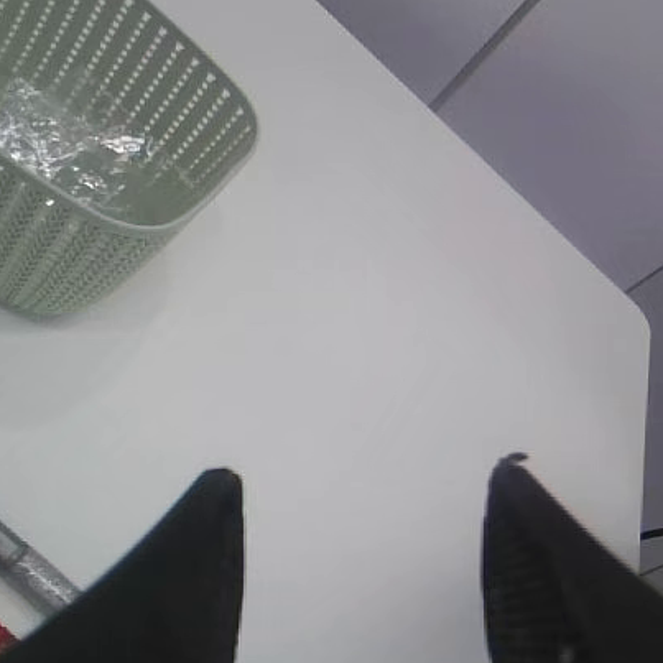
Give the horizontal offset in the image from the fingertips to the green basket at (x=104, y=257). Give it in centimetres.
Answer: 11 centimetres to the left
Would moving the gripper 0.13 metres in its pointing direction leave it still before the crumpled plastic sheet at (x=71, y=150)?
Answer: yep
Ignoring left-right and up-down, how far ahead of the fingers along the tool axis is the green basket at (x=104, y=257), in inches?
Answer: 9 inches
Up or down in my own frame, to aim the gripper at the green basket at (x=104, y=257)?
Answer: down
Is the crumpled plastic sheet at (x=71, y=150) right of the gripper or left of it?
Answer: left
